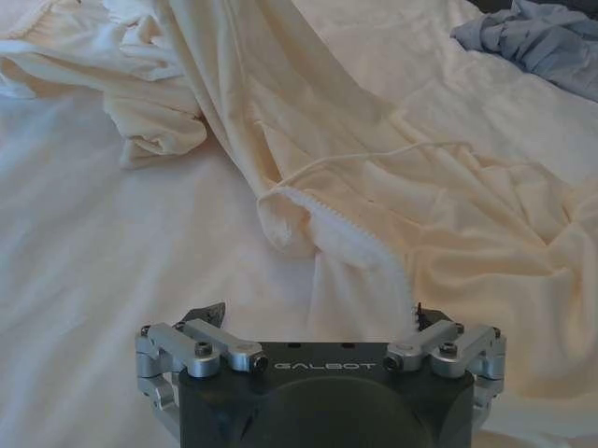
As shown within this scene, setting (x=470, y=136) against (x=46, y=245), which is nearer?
(x=46, y=245)

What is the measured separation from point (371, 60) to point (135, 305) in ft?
1.756

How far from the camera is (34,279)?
21.3cm

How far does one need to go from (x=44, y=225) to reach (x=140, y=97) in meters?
0.127

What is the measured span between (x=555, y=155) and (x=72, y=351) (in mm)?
589

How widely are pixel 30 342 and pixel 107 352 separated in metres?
0.039

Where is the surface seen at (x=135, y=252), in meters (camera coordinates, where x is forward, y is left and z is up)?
(0.240, 0.105, -0.017)

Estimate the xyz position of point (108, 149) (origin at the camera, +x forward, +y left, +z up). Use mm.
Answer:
(302, 154, 64)

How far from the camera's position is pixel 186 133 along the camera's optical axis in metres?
0.302

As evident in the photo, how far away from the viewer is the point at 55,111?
31.1cm

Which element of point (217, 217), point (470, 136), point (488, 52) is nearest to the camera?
point (217, 217)

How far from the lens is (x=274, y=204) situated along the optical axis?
0.258 m

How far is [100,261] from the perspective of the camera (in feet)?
0.755

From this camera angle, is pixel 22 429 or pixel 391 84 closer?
pixel 22 429

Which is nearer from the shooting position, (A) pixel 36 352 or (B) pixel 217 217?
(A) pixel 36 352

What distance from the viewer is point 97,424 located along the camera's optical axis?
0.578 feet

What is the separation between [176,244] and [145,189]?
2.41 inches

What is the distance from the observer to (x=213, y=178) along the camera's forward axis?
0.996 feet

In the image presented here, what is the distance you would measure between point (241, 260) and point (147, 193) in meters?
0.094

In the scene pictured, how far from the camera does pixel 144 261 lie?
0.775ft

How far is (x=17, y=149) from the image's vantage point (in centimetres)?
27.5

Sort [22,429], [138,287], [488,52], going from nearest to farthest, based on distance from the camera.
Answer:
[22,429] → [138,287] → [488,52]

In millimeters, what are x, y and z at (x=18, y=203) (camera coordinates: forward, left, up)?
(246, 187, 16)
